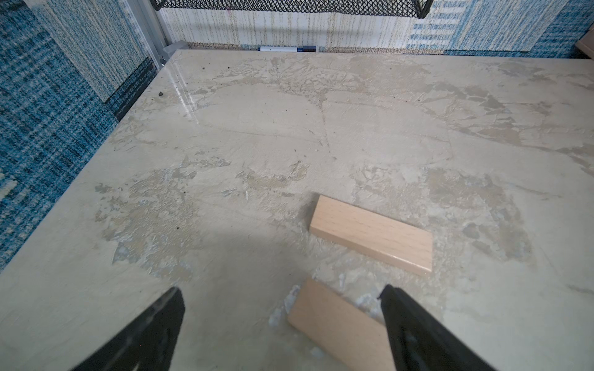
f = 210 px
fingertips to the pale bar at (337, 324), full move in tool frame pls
right by 3.1 centimetres / down by 5.0 centimetres / forward by 1.8 centimetres
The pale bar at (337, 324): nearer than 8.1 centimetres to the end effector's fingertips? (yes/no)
yes
